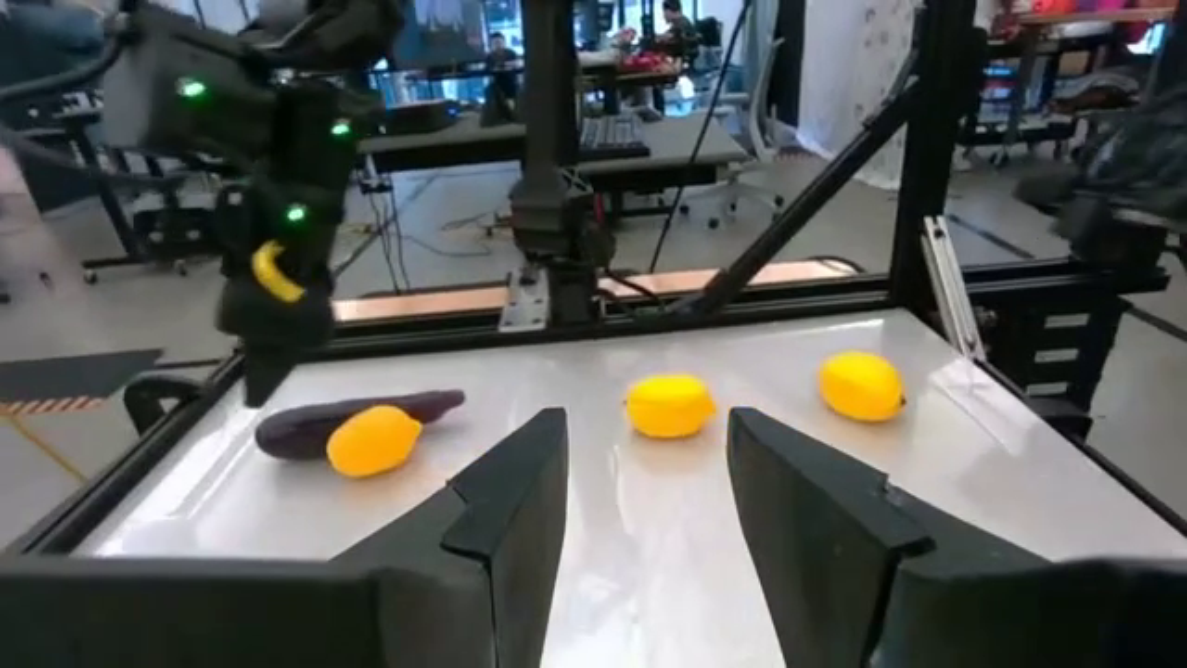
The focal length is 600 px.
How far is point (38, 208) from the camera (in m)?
4.682
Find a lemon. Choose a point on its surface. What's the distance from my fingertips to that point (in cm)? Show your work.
Where the fingertips would meet: at (654, 445), depth ≈ 11.0 cm
Lemon: at (863, 396), depth ≈ 46.5 cm
Ahead = object depth − fingertip depth = 46.5 − 11.0 = 35.5 cm
Right of the fingertips ≈ 19.5 cm
Down from the fingertips ≈ 2.4 cm
Straight-line distance = √(ahead² + right² + down²) = √(35.5² + 19.5² + 2.4²) = 40.6 cm
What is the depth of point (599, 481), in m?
0.445
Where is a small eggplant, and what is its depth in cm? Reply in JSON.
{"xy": [293, 433], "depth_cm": 48.2}
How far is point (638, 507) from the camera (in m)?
0.418
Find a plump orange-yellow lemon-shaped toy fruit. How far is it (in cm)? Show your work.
Location: (373, 442)
Edge pixels: (332, 463), (415, 421)
Size in pixels = √((415 − 332)² + (463 − 421)²) = 93 px
Physical size ≈ 6.8 cm
Distance from the camera = focal length × physical size / size in pixels = 600 × 6.8 / 93 = 43.9 cm
